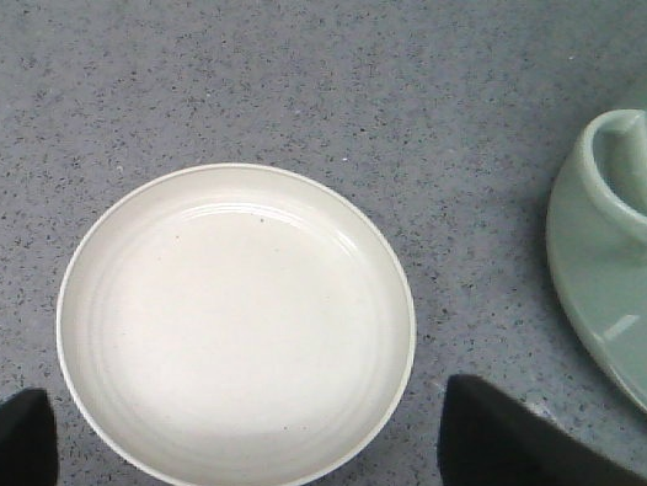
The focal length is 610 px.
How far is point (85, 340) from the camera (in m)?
0.329
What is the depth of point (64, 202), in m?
0.391
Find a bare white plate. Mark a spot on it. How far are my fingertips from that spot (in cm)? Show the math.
Where the fingertips would meet: at (247, 422), depth ≈ 12.0 cm
Bare white plate: at (238, 325), depth ≈ 34.5 cm
Forward = object depth - fingertip depth = 34.5 - 12.0 = 22.5 cm
Right of the fingertips ≈ -0.5 cm
Down from the fingertips ≈ 0.2 cm
Total distance = √(forward² + right² + down²) = √(22.5² + (-0.5)² + 0.2²) = 22.5 cm
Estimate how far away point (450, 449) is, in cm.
11.7
